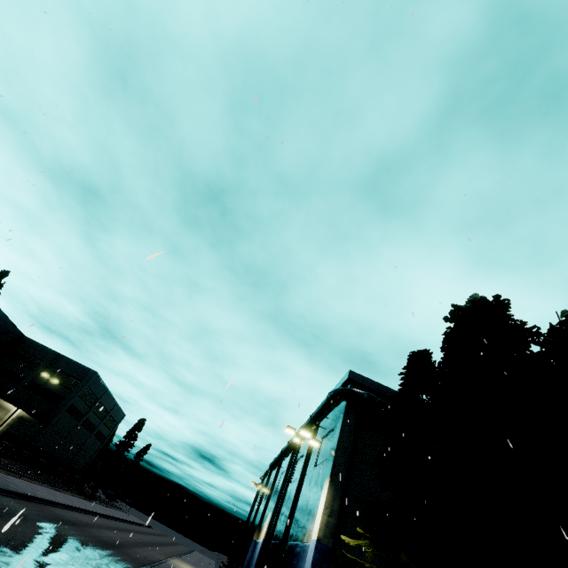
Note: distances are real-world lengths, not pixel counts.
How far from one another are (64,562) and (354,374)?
63.9 ft

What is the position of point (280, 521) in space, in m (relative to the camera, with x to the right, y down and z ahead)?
(-0.41, 24.29, 29.06)

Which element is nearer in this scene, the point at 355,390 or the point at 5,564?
the point at 5,564

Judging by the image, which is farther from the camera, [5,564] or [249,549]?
[249,549]

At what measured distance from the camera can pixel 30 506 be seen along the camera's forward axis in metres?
21.4

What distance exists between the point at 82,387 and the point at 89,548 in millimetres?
37551

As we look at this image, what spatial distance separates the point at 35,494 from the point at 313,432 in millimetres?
25472

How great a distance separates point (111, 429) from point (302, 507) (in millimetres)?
61530

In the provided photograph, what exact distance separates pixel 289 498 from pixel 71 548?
19317 millimetres

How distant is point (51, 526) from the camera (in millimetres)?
18766

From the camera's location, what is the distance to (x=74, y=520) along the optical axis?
25109mm

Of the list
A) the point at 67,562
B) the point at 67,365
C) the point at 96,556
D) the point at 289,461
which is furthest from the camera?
the point at 67,365

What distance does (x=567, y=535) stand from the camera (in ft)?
20.4

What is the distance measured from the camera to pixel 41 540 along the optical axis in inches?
586

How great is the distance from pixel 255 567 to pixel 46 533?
2196 centimetres

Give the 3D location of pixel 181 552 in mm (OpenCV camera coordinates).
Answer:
(-17539, 45936, 48594)

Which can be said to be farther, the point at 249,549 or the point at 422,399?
the point at 249,549

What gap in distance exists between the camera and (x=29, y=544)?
13.5 meters

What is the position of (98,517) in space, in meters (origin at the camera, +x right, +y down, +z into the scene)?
(-23.07, 29.15, 35.41)

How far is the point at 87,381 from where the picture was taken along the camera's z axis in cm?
4988

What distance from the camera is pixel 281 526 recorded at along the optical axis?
27359 millimetres

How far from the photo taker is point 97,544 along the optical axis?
20.9 meters

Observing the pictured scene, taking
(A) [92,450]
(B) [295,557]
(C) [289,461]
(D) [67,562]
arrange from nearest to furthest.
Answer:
1. (D) [67,562]
2. (B) [295,557]
3. (C) [289,461]
4. (A) [92,450]
